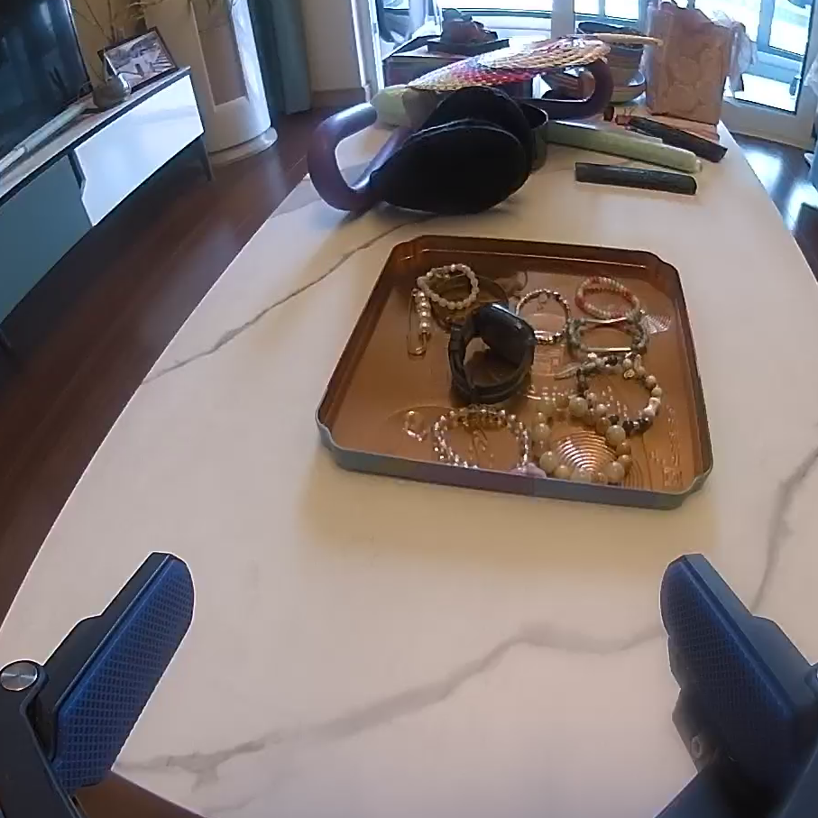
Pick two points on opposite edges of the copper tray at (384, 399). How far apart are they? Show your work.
Physical span ≈ 26.7 cm
Edge pixels: (345, 347), (700, 385)
Apparent span = sqrt((700 - 345)^2 + (385 - 347)^2) = 357 px
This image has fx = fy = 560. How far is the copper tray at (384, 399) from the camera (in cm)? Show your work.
Distance from the camera = focal length * physical span / apparent span = 560 * 26.7 / 357 = 41.9 cm
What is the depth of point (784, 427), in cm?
34.3
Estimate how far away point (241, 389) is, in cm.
40.6
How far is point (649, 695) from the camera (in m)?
0.23
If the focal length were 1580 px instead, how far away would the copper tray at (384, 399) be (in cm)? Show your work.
Distance from the camera = focal length * physical span / apparent span = 1580 * 26.7 / 357 = 118.2 cm
